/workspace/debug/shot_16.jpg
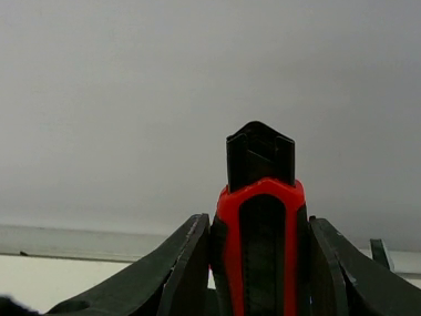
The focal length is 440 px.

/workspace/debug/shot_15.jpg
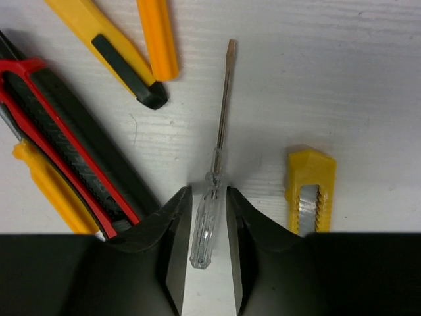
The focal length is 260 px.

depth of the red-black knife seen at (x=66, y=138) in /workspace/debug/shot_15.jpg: 13 centimeters
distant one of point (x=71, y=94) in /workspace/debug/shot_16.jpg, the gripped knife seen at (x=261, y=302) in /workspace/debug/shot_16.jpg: point (x=71, y=94) in /workspace/debug/shot_16.jpg
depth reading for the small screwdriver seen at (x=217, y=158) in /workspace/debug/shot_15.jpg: 14 centimeters
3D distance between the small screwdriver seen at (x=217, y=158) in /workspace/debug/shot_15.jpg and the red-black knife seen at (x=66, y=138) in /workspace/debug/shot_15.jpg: 8 centimeters
